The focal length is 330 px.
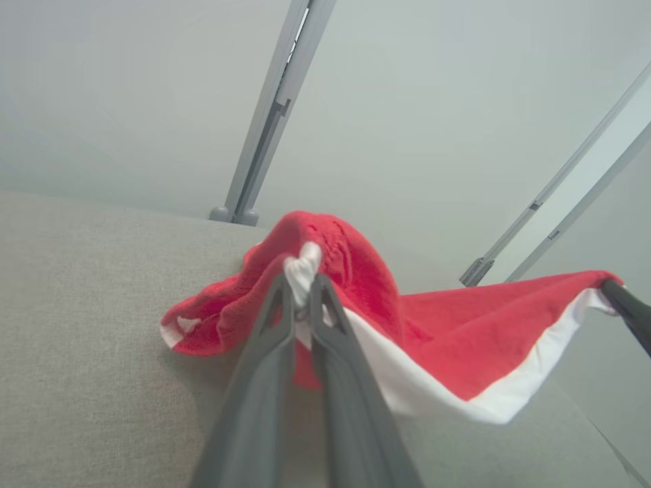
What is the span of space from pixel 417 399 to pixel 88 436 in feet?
0.632

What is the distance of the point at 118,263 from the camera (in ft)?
1.005

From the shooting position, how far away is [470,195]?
1.052 m

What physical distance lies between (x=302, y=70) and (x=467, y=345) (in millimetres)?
607

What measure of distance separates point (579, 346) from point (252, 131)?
1.077 metres

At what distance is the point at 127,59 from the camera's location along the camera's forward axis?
1.694 ft

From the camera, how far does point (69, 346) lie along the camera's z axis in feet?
0.724

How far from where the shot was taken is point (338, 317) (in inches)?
3.48

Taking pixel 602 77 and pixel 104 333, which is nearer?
pixel 104 333

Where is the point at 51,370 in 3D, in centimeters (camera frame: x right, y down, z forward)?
(-18.0, 8.3, 20.2)

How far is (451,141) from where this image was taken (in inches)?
35.07

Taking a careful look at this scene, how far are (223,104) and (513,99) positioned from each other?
2.386ft

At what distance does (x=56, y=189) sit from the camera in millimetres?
577

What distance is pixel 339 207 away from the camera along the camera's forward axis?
88.5cm

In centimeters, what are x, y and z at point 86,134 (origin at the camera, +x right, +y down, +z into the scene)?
(-40.7, -18.8, 55.0)

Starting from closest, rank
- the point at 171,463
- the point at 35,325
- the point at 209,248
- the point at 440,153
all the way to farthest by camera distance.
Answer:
the point at 171,463
the point at 35,325
the point at 209,248
the point at 440,153

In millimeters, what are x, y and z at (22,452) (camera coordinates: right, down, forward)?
(-167, 115, 163)

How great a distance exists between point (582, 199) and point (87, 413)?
135.8 centimetres

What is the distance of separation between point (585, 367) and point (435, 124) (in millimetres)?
817

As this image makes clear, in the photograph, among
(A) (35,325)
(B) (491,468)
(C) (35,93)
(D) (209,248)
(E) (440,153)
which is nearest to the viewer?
(A) (35,325)

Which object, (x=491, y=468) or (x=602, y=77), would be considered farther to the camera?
(x=602, y=77)

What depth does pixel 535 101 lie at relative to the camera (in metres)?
0.911

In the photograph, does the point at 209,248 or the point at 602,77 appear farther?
the point at 602,77
